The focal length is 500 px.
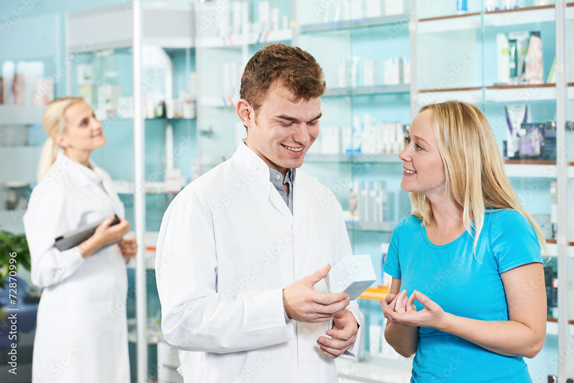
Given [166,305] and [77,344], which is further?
[77,344]

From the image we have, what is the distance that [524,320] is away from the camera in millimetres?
1414

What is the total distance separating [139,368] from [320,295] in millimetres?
3065

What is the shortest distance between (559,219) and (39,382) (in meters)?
3.06

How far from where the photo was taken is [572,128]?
278cm

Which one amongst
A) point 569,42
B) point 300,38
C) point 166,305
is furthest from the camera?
point 300,38

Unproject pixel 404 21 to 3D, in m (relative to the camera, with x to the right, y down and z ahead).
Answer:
(0.79, -1.14, 3.35)

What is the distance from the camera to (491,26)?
3.05m

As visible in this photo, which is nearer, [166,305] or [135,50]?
[166,305]

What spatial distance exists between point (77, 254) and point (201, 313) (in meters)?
1.73

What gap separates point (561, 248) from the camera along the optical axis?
2791 mm

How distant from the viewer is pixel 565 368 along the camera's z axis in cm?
280

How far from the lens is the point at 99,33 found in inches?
155

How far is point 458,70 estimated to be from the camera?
10.3 feet

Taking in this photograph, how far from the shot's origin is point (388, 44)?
3.64 meters

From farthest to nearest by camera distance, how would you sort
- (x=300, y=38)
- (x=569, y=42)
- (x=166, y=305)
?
(x=300, y=38) → (x=569, y=42) → (x=166, y=305)

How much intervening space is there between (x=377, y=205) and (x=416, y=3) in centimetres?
137

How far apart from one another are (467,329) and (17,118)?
3.52 metres

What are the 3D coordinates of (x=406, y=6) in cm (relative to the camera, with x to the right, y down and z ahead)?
(79, -123, 332)

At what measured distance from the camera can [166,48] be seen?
3.97 m

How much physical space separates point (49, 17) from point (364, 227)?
293 centimetres

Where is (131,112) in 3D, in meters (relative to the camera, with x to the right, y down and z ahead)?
(-1.19, -0.61, 3.85)

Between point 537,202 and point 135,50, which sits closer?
point 537,202
